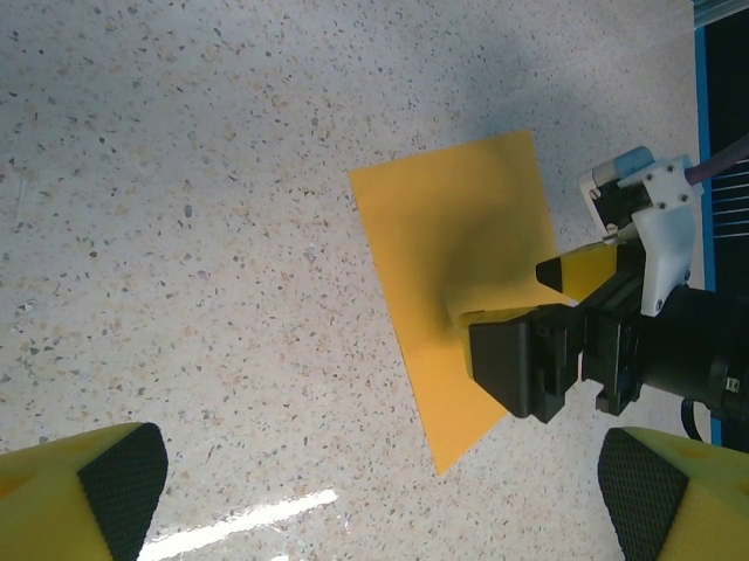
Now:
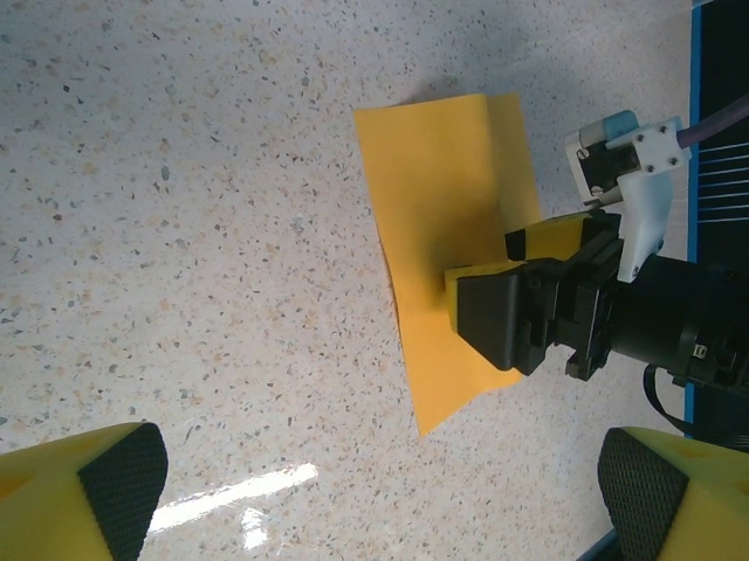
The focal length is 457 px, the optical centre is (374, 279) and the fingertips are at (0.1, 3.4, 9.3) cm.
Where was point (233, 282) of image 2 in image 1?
[250, 309]
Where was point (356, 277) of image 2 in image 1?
[367, 302]
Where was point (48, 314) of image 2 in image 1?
[84, 342]
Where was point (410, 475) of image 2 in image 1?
[424, 494]
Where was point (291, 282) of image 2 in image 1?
[305, 307]
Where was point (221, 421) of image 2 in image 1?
[241, 440]
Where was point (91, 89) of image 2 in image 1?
[124, 139]
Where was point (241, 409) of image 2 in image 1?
[259, 429]
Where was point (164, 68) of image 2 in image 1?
[187, 117]
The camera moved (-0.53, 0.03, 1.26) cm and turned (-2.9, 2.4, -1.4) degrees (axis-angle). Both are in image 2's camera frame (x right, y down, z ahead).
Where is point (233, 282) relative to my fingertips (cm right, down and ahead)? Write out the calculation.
Match in image 1: (250, 309)
Lens distortion: small
With the camera's turn undone = (250, 309) rotated by (2.9, -2.4, 1.4) degrees = (229, 283)
Parallax in x = 229 - 233 = -4 px, too small to triangulate
Estimated depth ≈ 20.0 cm
Right of the camera = (x - centre x) · depth / focal length = (233 - 374) · 20.0 / 457 = -6.2 cm
Down from the camera = (y - centre y) · depth / focal length = (282 - 279) · 20.0 / 457 = 0.1 cm
Offset = (right, down, depth) - fingertips = (-6.2, 0.1, 20.0) - (0.1, 3.4, 9.3) = (-6.3, -3.3, 10.7) cm
Between the fingers? no
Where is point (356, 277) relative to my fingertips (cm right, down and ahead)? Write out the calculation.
Match in image 1: (367, 302)
Lens distortion: small
With the camera's turn undone = (367, 302) rotated by (2.9, -2.4, 1.4) degrees = (348, 278)
Parallax in x = 348 - 356 = -8 px, too small to triangulate
Estimated depth ≈ 24.6 cm
Right of the camera = (x - centre x) · depth / focal length = (356 - 374) · 24.6 / 457 = -1.0 cm
Down from the camera = (y - centre y) · depth / focal length = (277 - 279) · 24.6 / 457 = -0.1 cm
Offset = (right, down, depth) - fingertips = (-1.0, -0.1, 24.6) - (0.1, 3.4, 9.3) = (-1.1, -3.5, 15.3) cm
Between the fingers? no
